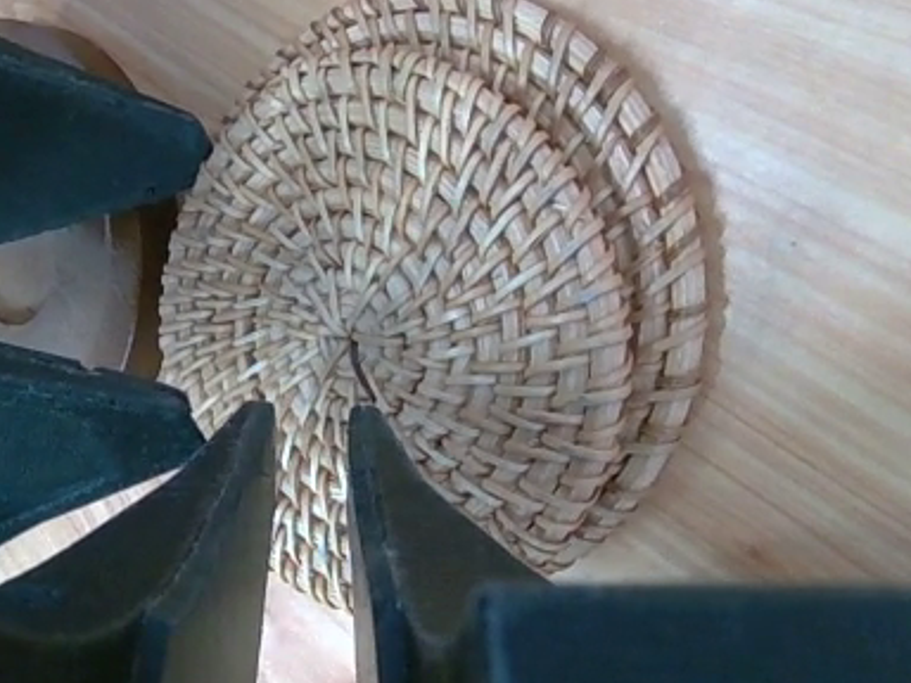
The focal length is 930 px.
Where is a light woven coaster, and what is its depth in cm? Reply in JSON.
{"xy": [447, 193], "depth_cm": 14.6}
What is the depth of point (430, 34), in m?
0.154
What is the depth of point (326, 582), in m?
0.174
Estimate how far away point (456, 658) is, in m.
0.038
